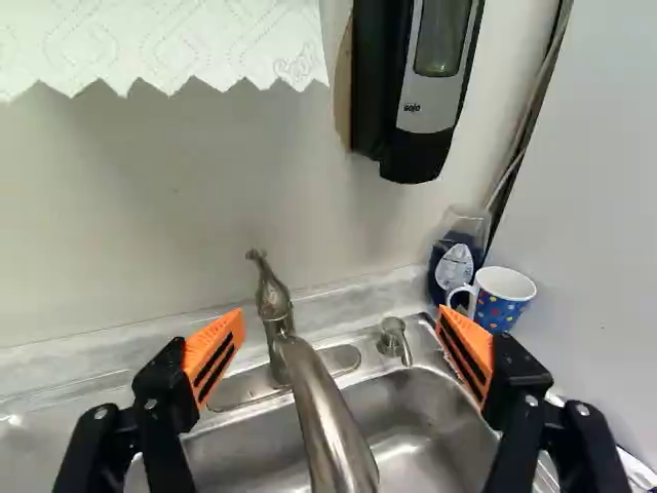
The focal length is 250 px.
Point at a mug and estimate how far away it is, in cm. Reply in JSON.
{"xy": [503, 292], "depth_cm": 40.5}
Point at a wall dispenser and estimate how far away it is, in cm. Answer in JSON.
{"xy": [414, 45], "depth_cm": 23.5}
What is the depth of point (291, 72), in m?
0.14
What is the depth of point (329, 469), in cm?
17.4
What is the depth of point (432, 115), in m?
0.28
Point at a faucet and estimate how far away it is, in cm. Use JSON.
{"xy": [339, 454], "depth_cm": 17.7}
